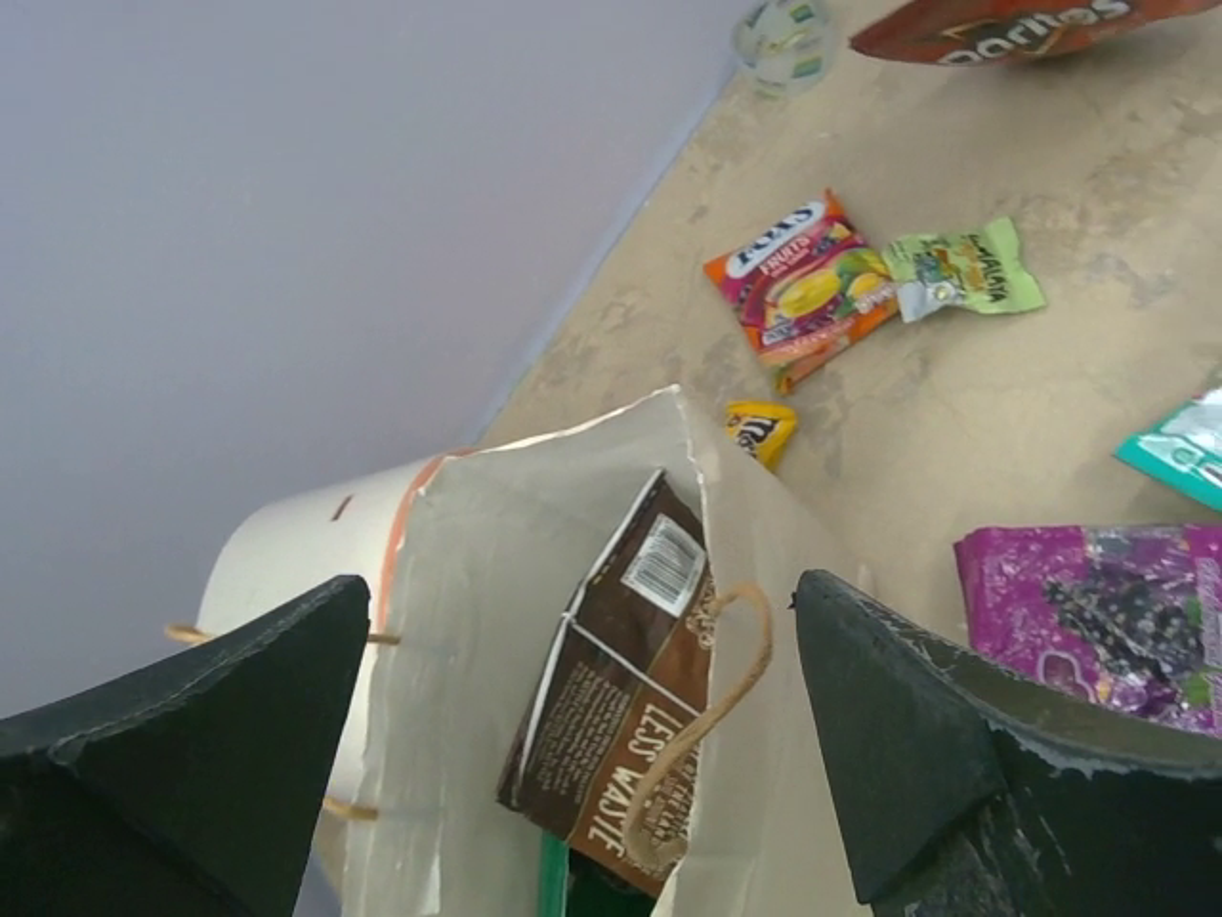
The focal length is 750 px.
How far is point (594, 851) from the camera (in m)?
0.31
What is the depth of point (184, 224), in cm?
51.4
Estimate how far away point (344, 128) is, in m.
0.56
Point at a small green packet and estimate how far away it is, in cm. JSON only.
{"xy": [974, 272], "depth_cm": 56.0}
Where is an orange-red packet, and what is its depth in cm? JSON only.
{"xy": [808, 287], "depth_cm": 60.4}
